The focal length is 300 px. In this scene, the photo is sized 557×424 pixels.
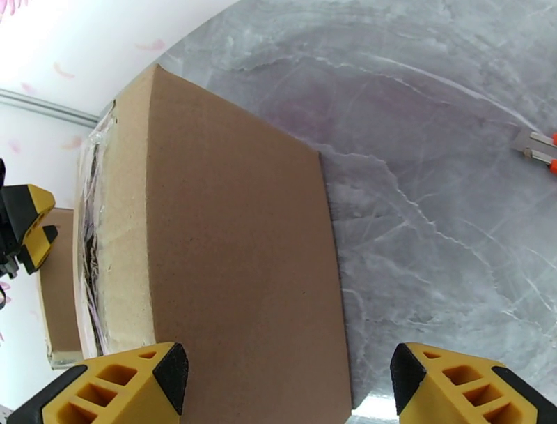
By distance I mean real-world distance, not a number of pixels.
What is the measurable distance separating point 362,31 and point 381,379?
1.029 ft

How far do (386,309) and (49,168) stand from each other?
865 mm

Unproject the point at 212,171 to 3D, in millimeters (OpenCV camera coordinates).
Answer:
(-38, -21, 145)

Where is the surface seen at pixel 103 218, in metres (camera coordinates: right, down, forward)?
(-0.095, 0.003, 0.129)

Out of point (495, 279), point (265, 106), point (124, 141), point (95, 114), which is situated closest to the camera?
point (124, 141)

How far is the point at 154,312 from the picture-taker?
10.2cm

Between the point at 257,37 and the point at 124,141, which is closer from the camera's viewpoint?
the point at 124,141

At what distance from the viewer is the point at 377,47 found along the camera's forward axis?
0.758 feet

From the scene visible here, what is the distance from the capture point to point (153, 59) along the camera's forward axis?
0.498 m

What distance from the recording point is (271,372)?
144 mm

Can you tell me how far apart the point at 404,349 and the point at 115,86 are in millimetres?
762

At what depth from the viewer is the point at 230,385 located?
0.394ft

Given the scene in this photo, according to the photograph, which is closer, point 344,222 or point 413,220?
point 413,220

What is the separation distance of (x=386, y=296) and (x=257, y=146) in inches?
5.54

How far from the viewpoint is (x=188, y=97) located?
0.139 m

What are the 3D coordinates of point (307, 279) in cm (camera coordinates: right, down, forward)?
(1.3, 4.4, 19.2)

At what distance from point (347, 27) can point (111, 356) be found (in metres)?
0.319

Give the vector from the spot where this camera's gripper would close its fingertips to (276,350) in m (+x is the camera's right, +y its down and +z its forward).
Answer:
(-0.008, 0.027, 0.061)

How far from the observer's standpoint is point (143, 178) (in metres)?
0.112

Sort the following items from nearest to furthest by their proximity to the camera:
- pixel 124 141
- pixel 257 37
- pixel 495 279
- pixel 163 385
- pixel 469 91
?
1. pixel 163 385
2. pixel 124 141
3. pixel 495 279
4. pixel 469 91
5. pixel 257 37

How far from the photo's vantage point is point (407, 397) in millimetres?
74

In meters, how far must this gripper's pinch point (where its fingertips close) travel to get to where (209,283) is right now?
0.056

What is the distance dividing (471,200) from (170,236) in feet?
0.625

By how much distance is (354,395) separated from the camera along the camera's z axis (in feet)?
0.667

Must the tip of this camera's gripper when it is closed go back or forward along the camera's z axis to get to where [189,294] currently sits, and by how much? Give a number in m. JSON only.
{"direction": "forward", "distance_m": 0.028}

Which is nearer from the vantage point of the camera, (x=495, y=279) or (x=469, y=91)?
(x=495, y=279)

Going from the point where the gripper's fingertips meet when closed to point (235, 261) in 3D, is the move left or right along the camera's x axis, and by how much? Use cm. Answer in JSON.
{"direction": "left", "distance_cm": 2.8}
